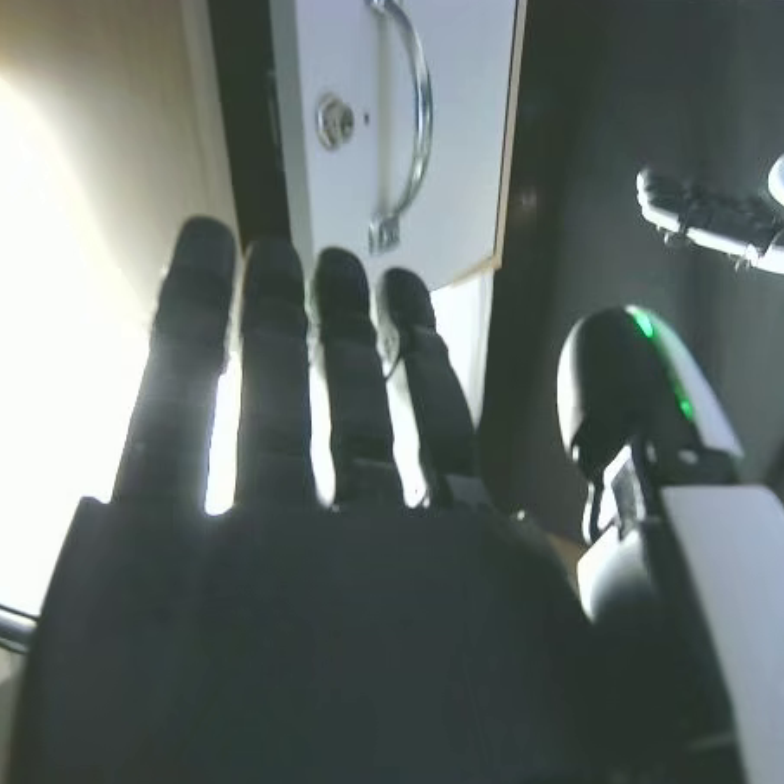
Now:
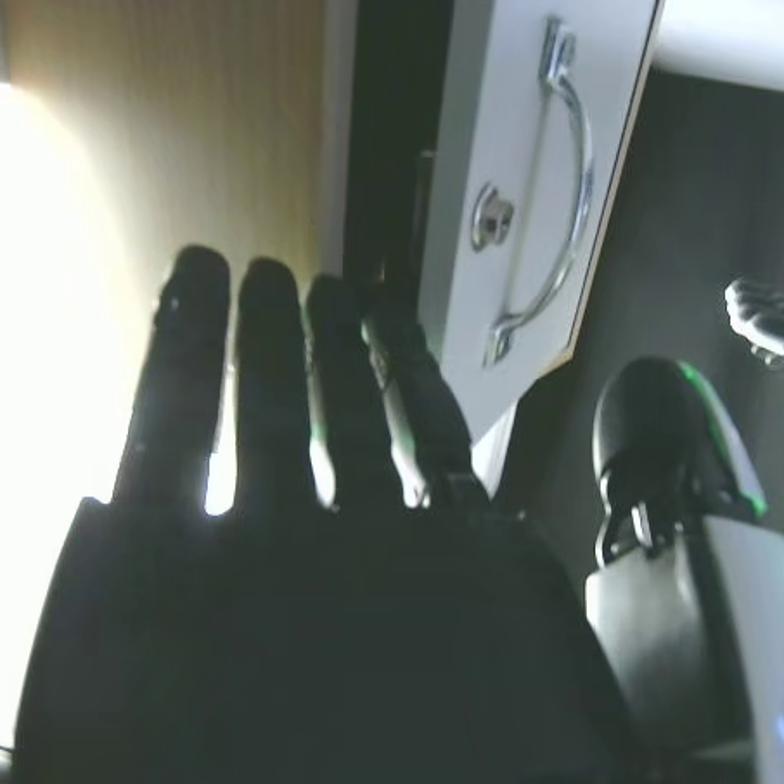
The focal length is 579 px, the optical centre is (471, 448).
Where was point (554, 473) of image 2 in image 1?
[536, 399]
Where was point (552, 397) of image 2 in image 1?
[527, 325]
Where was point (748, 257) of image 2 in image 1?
[697, 165]
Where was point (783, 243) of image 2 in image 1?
[729, 148]
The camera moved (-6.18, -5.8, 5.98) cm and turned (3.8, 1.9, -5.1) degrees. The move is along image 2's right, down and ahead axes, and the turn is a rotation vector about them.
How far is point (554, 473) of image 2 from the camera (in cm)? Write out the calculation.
In image 1: (536, 399)
Lens distortion: small
Corrected for the turn = (536, 399) rotated by (-3.8, -1.9, 5.1) degrees = (519, 443)
Shift in x = 519 - 554 = -35 px
Pixels from centre = 519 - 471 = 48 px
Depth = (focal length · move right - pixels from centre · move ahead) / shift = (579 · (-6.18) - 48 · 5.98) / (-35) = (-3578.22 - 287.04) / (-35) = -3865.26 / (-35) = 110.4 cm
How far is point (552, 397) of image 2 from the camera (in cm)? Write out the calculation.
In image 1: (527, 325)
Lens distortion: small
Corrected for the turn = (527, 325) rotated by (-3.8, -1.9, 5.1) degrees = (516, 369)
Shift in x = 516 - 552 = -36 px
Pixels from centre = 516 - 471 = 45 px
Depth = (focal length · move right - pixels from centre · move ahead) / shift = (579 · (-6.18) - 45 · 5.98) / (-36) = (-3578.22 - 269.1) / (-36) = -3847.32 / (-36) = 106.9 cm
